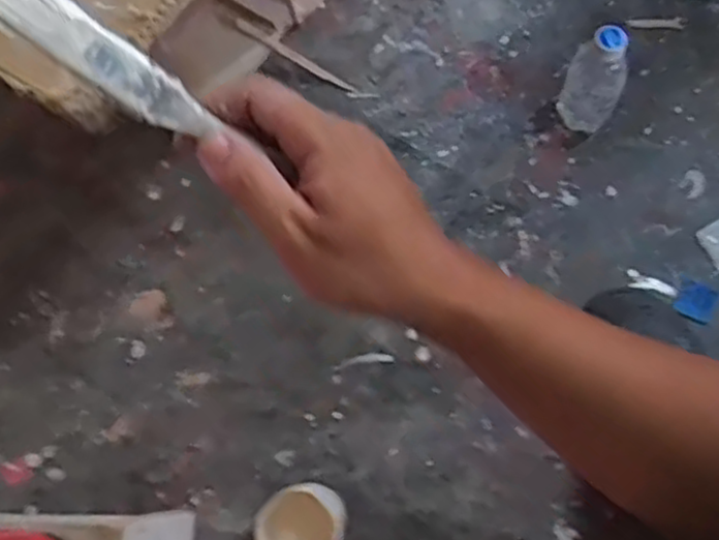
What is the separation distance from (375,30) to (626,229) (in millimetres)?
388

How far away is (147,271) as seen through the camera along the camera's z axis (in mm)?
858

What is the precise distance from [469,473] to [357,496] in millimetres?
112

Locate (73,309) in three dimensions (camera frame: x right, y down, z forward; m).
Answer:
(-0.305, 0.040, 0.864)

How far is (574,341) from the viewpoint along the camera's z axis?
1.261ft

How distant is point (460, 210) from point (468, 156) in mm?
64

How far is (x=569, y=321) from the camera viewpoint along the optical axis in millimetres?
389

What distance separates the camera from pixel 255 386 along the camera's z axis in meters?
0.823

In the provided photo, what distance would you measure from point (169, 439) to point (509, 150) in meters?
0.475

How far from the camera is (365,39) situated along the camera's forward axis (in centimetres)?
91.0

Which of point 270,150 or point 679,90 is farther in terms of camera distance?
point 679,90

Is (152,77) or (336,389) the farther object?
(336,389)

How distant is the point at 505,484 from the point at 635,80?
0.477 metres

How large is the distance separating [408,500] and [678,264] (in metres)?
0.379

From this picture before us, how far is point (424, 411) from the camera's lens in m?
0.790

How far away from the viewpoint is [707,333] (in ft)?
2.485

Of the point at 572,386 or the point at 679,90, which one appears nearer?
the point at 572,386

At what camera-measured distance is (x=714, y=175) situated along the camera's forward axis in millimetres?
825

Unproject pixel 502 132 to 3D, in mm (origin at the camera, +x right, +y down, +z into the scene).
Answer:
(166, -158, 848)

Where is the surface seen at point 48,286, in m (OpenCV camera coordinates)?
(-0.336, 0.014, 0.872)

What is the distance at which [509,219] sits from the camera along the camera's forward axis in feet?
2.697

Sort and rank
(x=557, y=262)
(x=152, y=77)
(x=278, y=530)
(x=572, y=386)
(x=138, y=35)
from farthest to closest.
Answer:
(x=557, y=262) → (x=278, y=530) → (x=138, y=35) → (x=572, y=386) → (x=152, y=77)

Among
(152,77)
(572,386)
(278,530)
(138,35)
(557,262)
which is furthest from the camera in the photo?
(557,262)
